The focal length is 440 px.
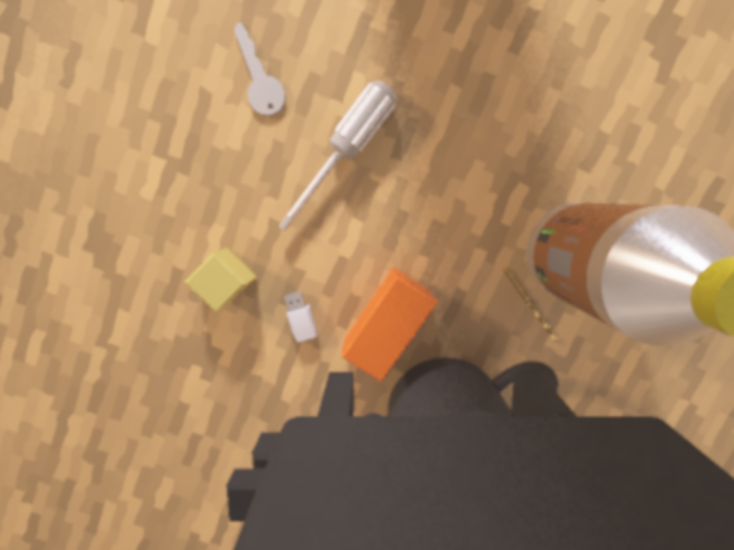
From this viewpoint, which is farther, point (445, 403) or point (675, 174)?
point (675, 174)

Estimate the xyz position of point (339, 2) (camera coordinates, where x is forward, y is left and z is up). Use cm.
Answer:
(28.0, 1.7, 17.3)

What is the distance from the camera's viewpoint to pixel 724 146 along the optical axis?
0.293 m

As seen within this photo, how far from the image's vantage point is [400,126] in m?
0.293

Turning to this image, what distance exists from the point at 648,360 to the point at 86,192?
1.375 feet

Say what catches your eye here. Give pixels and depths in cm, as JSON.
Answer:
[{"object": "plug", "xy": [300, 317], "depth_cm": 30.7}, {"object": "key", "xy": [262, 83], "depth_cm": 28.6}, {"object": "screwdriver", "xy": [351, 136], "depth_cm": 27.6}, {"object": "block", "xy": [387, 324], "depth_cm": 27.8}, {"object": "bottle", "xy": [658, 271], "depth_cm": 18.5}]

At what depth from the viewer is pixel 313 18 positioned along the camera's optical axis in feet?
0.925

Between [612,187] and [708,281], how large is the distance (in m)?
0.152

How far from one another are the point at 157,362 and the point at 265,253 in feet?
0.381

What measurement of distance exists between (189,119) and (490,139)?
201 mm

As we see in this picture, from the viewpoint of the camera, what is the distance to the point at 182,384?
327 millimetres

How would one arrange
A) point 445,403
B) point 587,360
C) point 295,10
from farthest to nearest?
1. point 587,360
2. point 295,10
3. point 445,403

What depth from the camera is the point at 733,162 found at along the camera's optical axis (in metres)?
0.295

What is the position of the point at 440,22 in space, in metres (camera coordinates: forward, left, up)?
(0.281, -0.047, 0.162)

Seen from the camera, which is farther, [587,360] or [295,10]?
[587,360]

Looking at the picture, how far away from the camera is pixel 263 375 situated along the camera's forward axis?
326 millimetres

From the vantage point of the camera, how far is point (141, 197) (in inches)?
11.93

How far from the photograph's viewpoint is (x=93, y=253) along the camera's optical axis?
1.018 ft
